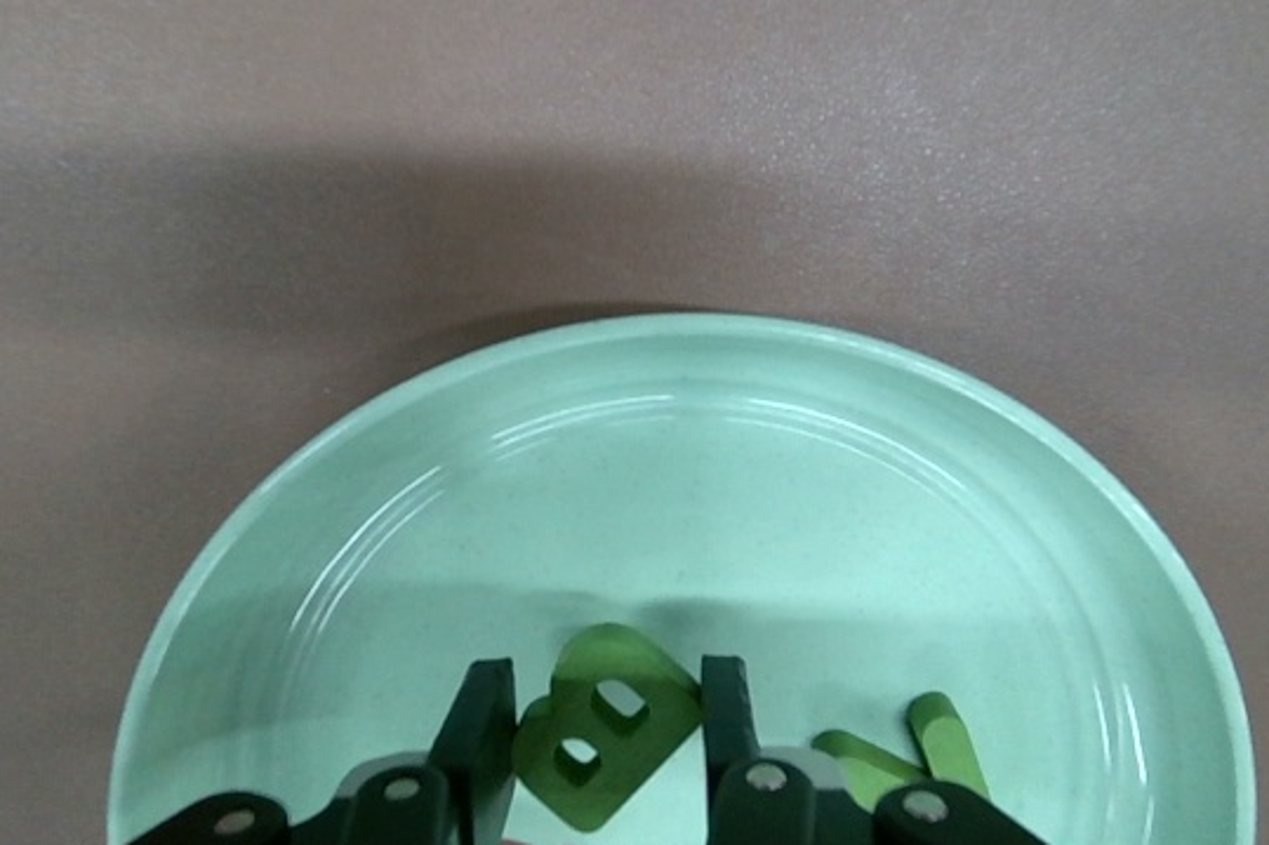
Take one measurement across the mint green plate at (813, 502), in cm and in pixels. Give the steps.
Actual size ≈ 16.6 cm
Edge pixels: (196, 560), (1222, 646)
Apparent size = √((1222 − 196)² + (646 − 560)²) = 1030 px
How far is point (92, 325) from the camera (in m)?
0.16
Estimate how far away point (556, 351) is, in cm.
13.8
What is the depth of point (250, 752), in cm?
16.6
